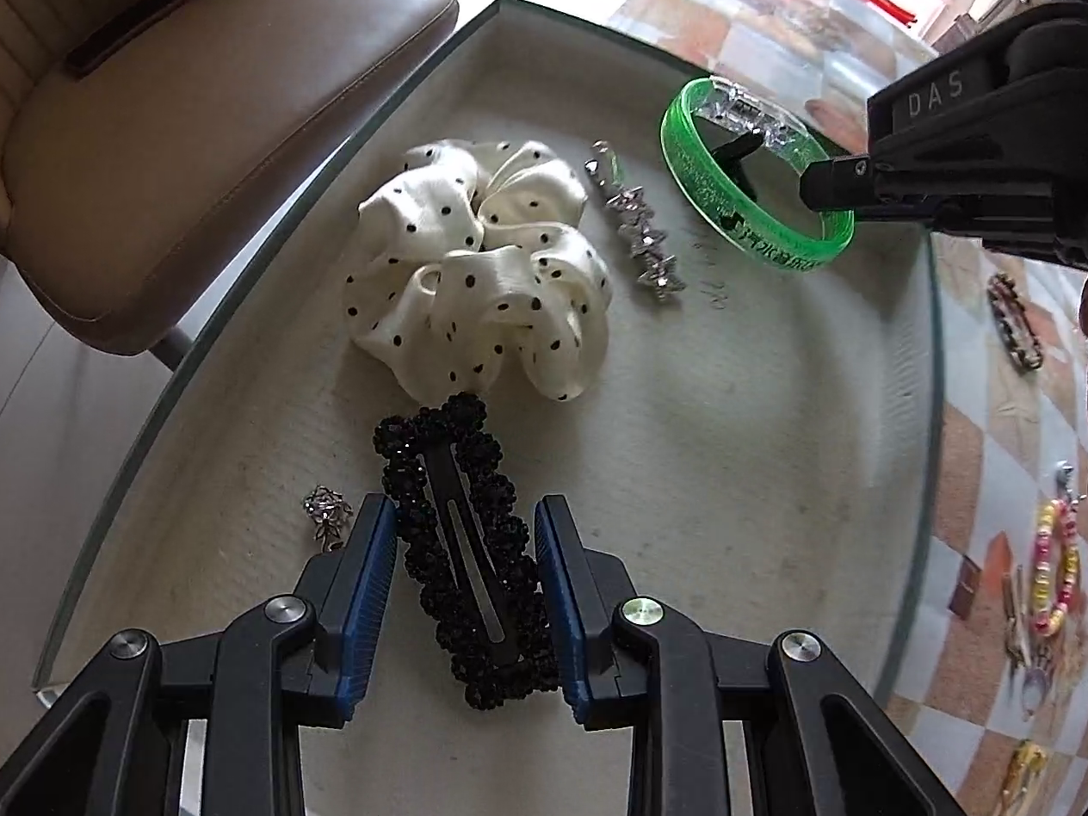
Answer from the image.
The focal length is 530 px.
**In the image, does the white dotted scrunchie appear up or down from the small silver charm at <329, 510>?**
Up.

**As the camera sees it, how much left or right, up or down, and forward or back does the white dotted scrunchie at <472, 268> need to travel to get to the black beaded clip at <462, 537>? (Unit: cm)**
Left 0.2 cm, down 6.5 cm, forward 0.4 cm.

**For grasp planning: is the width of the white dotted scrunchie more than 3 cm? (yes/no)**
Yes.

